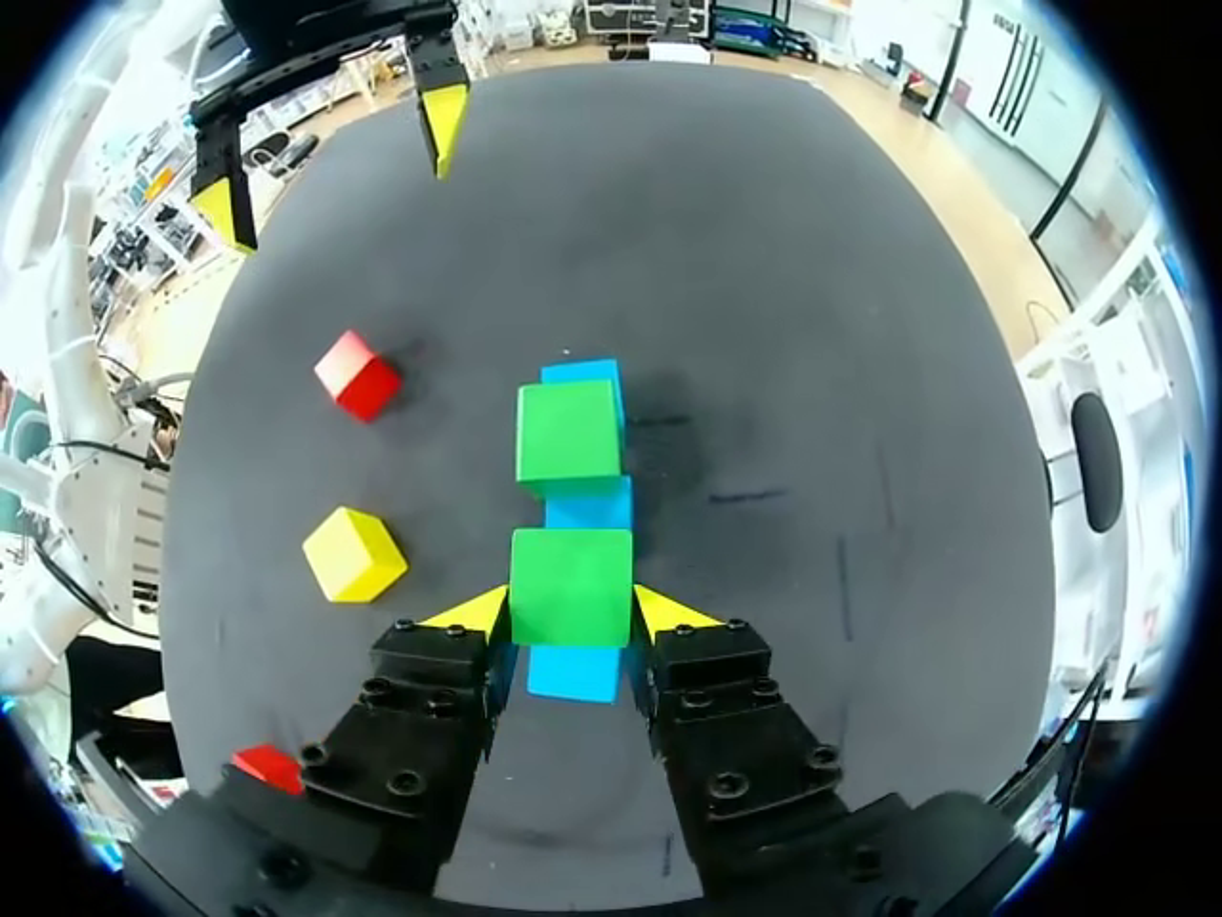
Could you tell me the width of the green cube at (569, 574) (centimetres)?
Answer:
Around 2.7 cm
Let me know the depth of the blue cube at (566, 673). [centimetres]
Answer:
Around 11.9 cm
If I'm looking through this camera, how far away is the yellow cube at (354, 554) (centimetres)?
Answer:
Around 13.8 cm
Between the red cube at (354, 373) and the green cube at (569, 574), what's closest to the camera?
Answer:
The green cube
